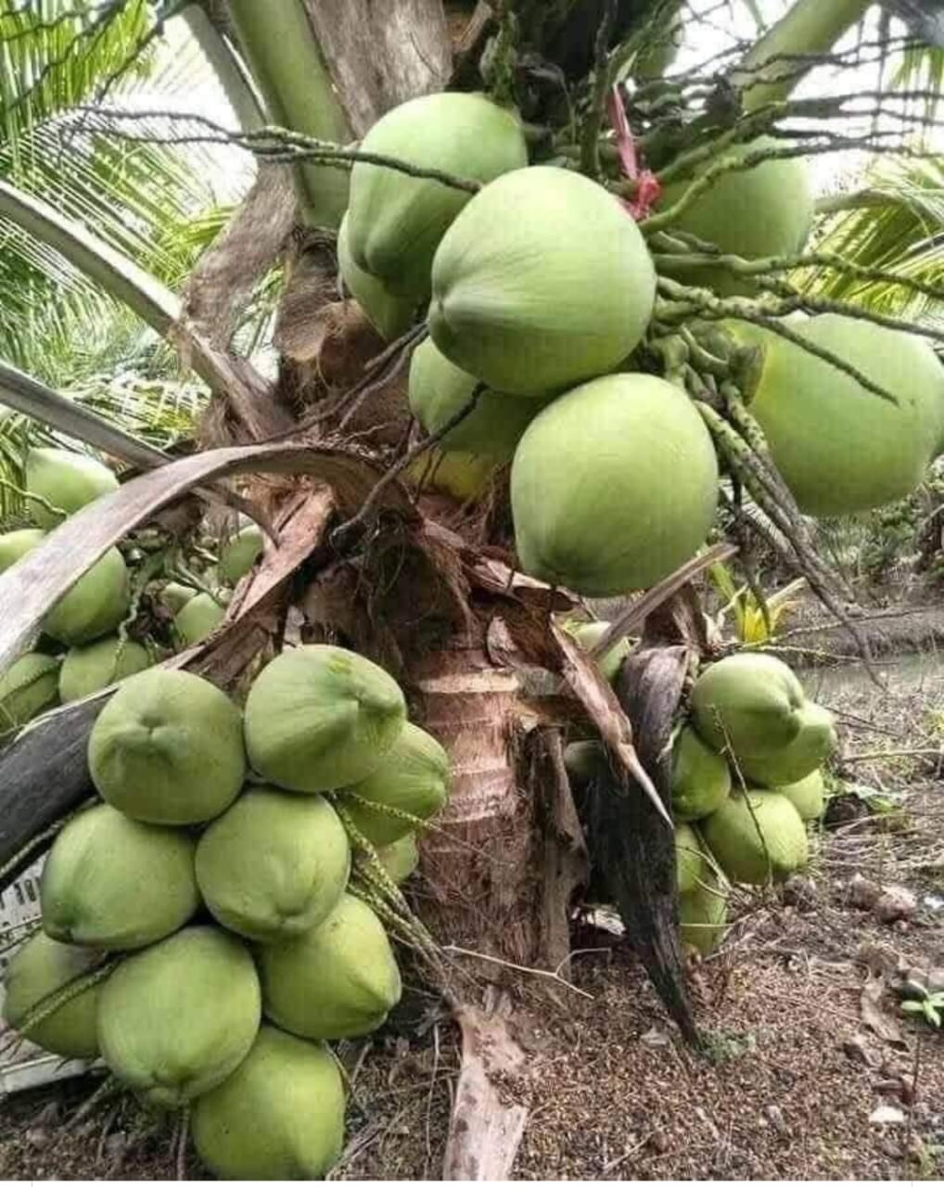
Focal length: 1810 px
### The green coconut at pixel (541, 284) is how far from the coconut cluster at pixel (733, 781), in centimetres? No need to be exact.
Somewhere around 132 cm.

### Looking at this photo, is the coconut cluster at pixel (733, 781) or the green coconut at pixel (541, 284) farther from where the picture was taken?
That's the coconut cluster.

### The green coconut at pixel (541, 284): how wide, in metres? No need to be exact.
Close to 0.19 m.

